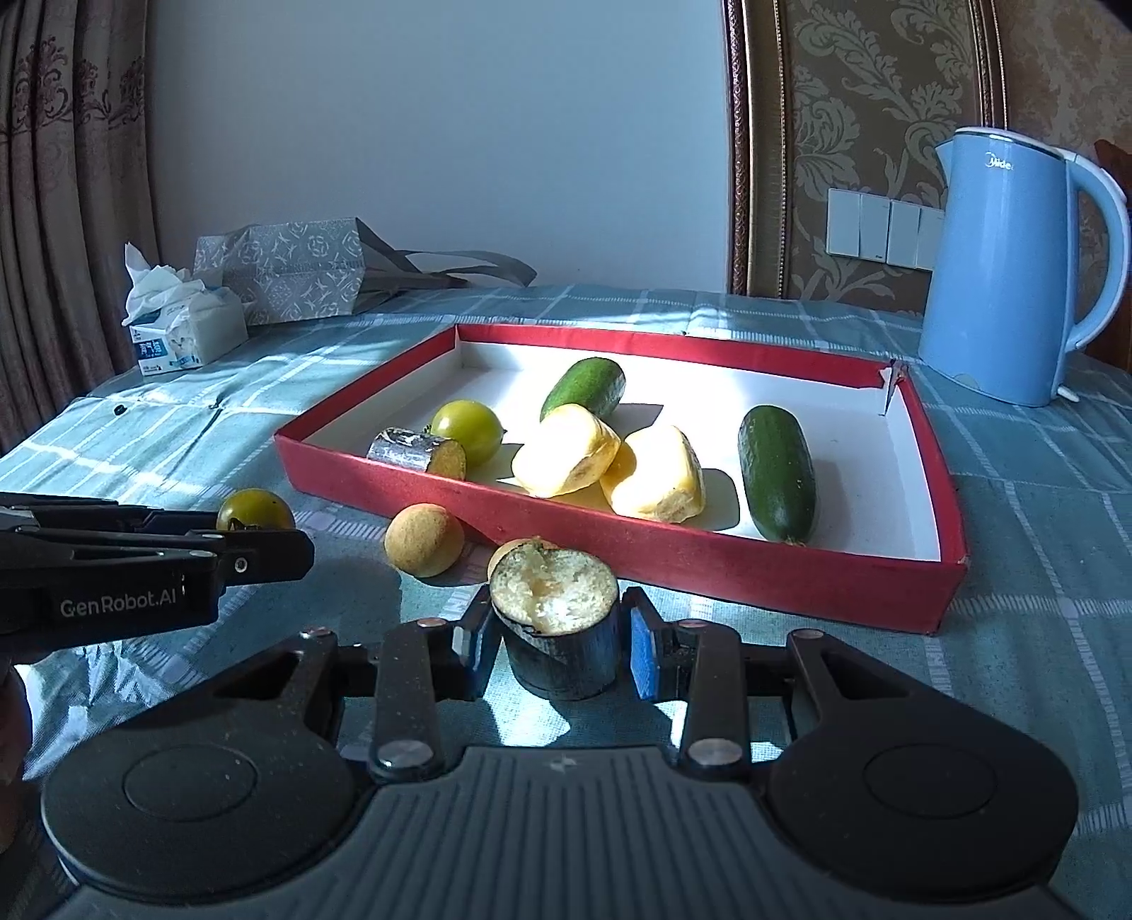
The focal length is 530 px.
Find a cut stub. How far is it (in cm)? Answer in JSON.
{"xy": [556, 601], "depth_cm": 12.3}
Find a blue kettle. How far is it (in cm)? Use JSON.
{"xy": [1000, 330], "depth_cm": 31.2}
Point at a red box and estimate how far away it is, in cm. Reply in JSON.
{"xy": [886, 563], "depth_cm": 14.5}
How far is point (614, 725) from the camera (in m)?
0.14
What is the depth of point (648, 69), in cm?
56.1
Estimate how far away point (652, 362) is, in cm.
33.9
